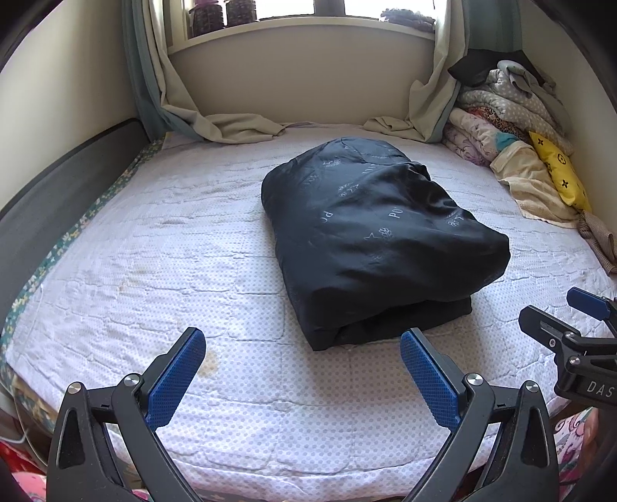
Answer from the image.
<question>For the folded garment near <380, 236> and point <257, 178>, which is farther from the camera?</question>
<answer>Point <257, 178></answer>
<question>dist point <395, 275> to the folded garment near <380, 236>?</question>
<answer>3.8 cm</answer>
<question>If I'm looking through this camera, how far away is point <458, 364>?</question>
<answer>20.6 cm</answer>
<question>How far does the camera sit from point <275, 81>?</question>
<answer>76.7 cm</answer>
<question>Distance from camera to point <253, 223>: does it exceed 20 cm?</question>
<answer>Yes</answer>
